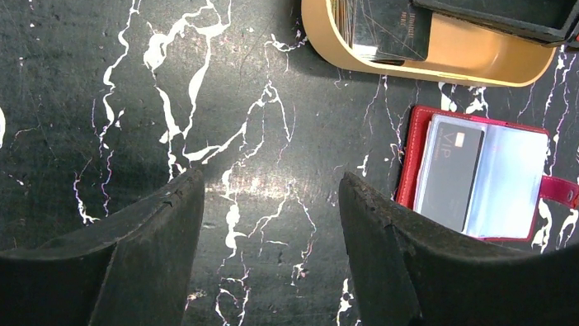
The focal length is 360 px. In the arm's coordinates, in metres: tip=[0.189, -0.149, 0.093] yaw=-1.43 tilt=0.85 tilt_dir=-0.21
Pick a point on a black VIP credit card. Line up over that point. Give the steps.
Black VIP credit card: at (453, 149)
Where the gripper would land: (225, 153)
Error right in the picture ~ 0.176 m
Error up in the picture ~ -0.004 m
Picture right, in the arm's axes = (cos(yaw), sin(yaw)) = (cos(-1.43), sin(-1.43)) = (0.140, -0.990)
Picture up, in the arm's axes = (-sin(yaw), cos(yaw)) = (0.990, 0.140)
Move = error right * picture right + error up * picture up = 0.176 * (0.140, -0.990) + (-0.004) * (0.990, 0.140) = (0.021, -0.175) m
Target = tip + move = (0.189, -0.149) + (0.021, -0.175) = (0.210, -0.324) m
Distance to move = sqrt(0.021**2 + (-0.175)**2) = 0.176 m
Lined up before moving (within 0.02 m)? 0.176 >= 0.02, so no
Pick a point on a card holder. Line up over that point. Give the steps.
Card holder: at (557, 190)
Where the gripper would land: (225, 153)
Error right in the picture ~ 0.294 m
Error up in the picture ~ -0.045 m
Picture right, in the arm's axes = (cos(yaw), sin(yaw)) = (cos(-1.43), sin(-1.43)) = (0.140, -0.990)
Picture up, in the arm's axes = (-sin(yaw), cos(yaw)) = (0.990, 0.140)
Move = error right * picture right + error up * picture up = 0.294 * (0.140, -0.990) + (-0.045) * (0.990, 0.140) = (-0.003, -0.297) m
Target = tip + move = (0.189, -0.149) + (-0.003, -0.297) = (0.186, -0.446) m
Distance to move = sqrt((-0.003)**2 + (-0.297)**2) = 0.297 m
Lined up before moving (within 0.02 m)? 0.297 >= 0.02, so no
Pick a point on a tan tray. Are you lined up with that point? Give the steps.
Tan tray: at (477, 58)
Where the gripper would land: (225, 153)
Error right in the picture ~ 0.201 m
Error up in the picture ~ 0.067 m
Picture right, in the arm's axes = (cos(yaw), sin(yaw)) = (cos(-1.43), sin(-1.43)) = (0.140, -0.990)
Picture up, in the arm's axes = (-sin(yaw), cos(yaw)) = (0.990, 0.140)
Move = error right * picture right + error up * picture up = 0.201 * (0.140, -0.990) + 0.067 * (0.990, 0.140) = (0.094, -0.190) m
Target = tip + move = (0.189, -0.149) + (0.094, -0.190) = (0.283, -0.339) m
Distance to move = sqrt(0.094**2 + (-0.190)**2) = 0.212 m
Lined up (within 0.02 m)? 0.212 >= 0.02, so no
